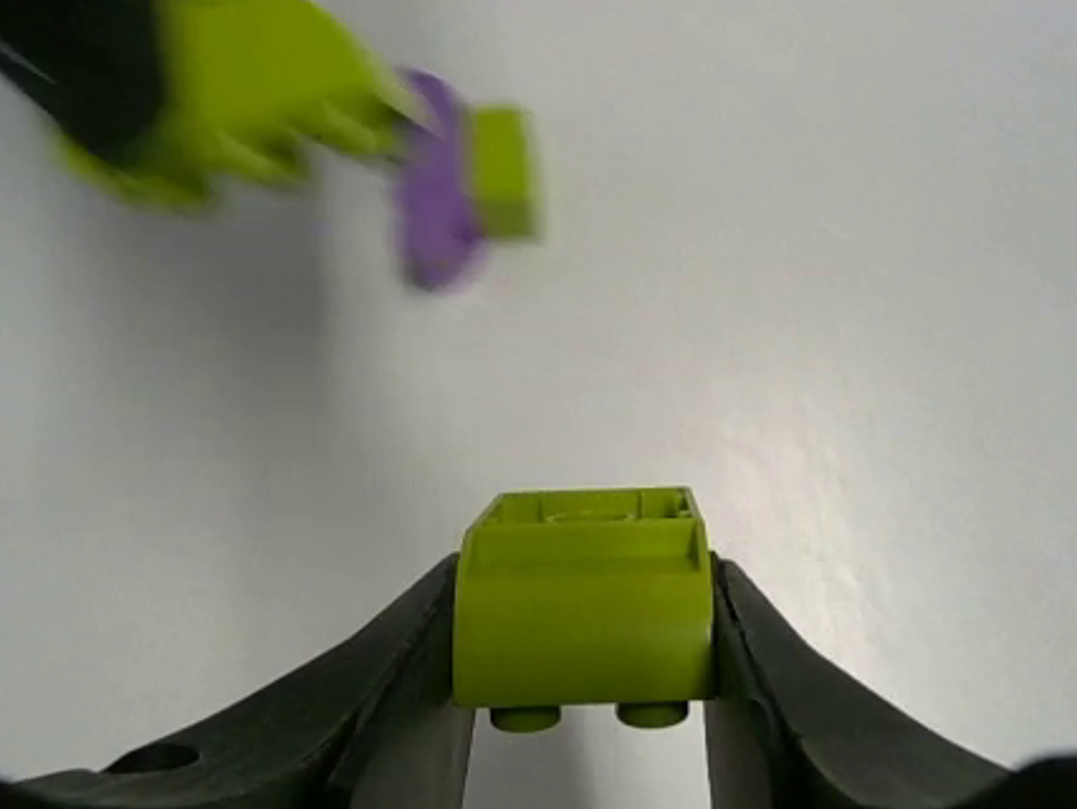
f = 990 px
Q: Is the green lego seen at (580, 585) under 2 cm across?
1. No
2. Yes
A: 1
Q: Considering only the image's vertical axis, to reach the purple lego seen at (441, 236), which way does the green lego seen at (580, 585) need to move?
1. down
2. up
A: 2
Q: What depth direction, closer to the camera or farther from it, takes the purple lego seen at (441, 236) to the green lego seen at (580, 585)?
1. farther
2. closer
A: 2
